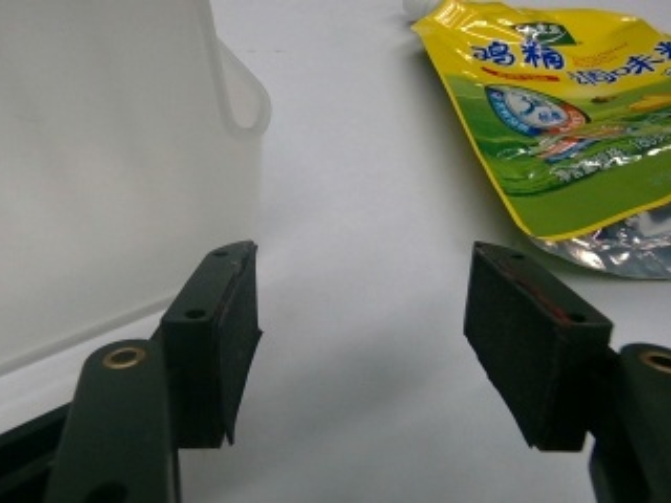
Question: How far into the scene is the spot at pixel (409, 476), counting from the camera in metres?
Answer: 0.105 m.

Question: Camera-to-translucent tub located at (32, 179) range in metres?
Answer: 0.079 m.

Question: What's the depth of the spot at pixel (28, 177) in this frame in metres?
Answer: 0.078 m.

Question: Where along the depth axis is the spot at pixel (422, 250), counting from the camera in metres?
Answer: 0.151 m.

Question: Which one is closer to the lens, the spot at pixel (563, 42) or the spot at pixel (470, 76), in this image?
Answer: The spot at pixel (470, 76).

Question: What's the range from the camera to the spot at pixel (397, 374) in metres?
Answer: 0.122 m.

